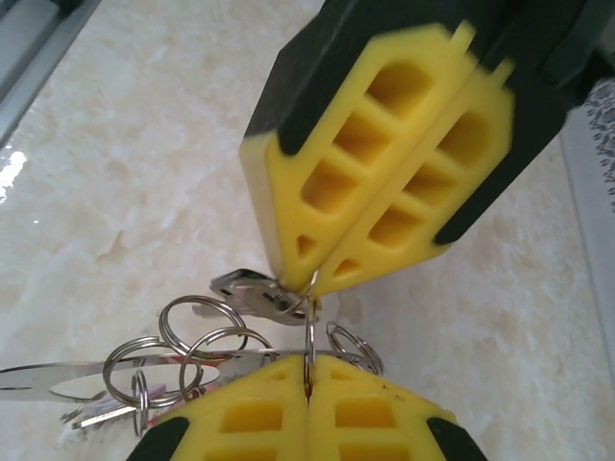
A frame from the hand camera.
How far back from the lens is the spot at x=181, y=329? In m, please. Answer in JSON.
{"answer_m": 0.257}
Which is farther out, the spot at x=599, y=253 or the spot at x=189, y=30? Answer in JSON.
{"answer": "spot at x=599, y=253"}
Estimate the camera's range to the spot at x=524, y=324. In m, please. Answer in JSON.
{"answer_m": 0.448}
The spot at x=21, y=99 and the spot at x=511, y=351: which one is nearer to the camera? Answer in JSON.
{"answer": "spot at x=21, y=99"}
